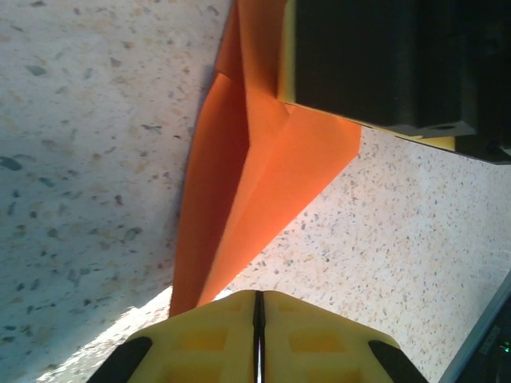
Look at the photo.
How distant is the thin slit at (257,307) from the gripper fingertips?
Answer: Approx. 1.5 centimeters
